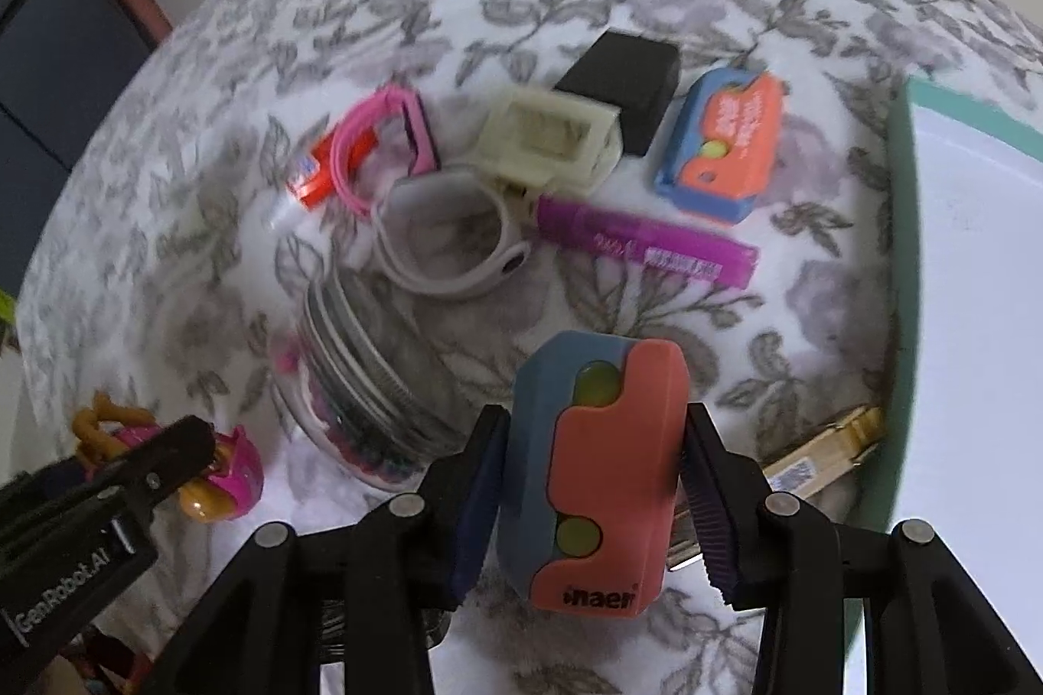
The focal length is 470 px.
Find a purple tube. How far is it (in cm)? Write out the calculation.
Position in the image: (645, 243)
Edges: (530, 212), (754, 269)
Size in pixels = sqrt((754 - 530)^2 + (269 - 212)^2) = 231 px
Real size: about 8.3 cm
Distance = focal length * real size / size in pixels = 470 * 8.3 / 231 = 16.9 cm
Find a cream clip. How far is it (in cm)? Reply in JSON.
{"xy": [548, 135], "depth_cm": 17.7}
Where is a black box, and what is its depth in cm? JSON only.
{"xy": [624, 76], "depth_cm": 17.9}
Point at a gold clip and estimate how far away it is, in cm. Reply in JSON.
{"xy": [823, 454], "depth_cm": 12.4}
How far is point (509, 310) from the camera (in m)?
0.176
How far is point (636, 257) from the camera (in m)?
0.170
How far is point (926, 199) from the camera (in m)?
0.169
